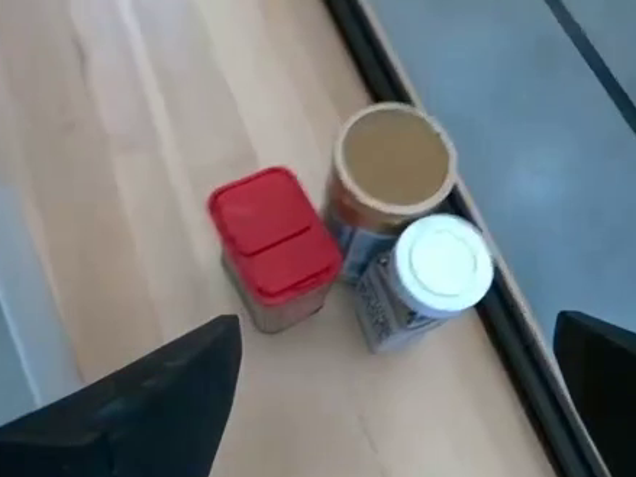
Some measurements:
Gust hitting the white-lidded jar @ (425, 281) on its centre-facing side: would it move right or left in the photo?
right
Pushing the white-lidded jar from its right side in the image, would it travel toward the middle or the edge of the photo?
the middle
